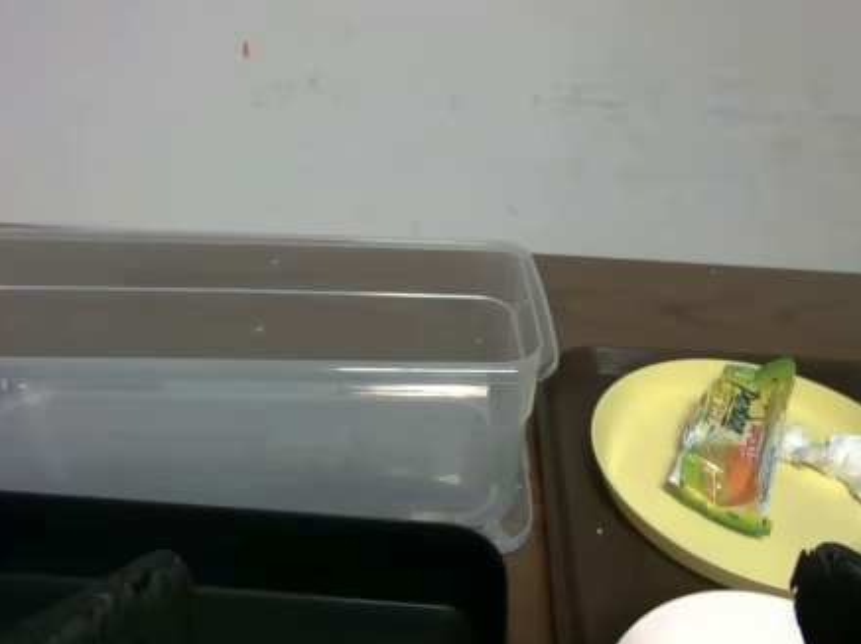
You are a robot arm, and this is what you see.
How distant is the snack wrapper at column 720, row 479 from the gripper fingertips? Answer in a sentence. Measured from the fingertips, the snack wrapper at column 720, row 479 is 279 millimeters away.
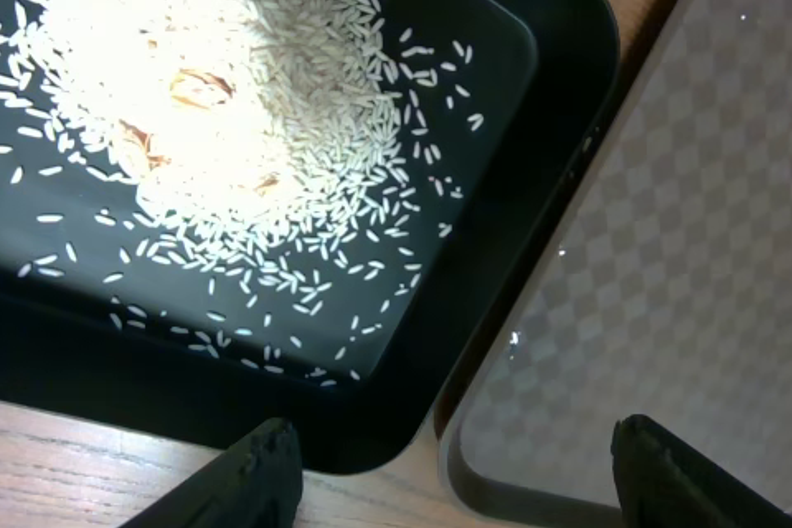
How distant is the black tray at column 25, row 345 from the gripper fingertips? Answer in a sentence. Measured from the fingertips, the black tray at column 25, row 345 is 157 millimeters away.
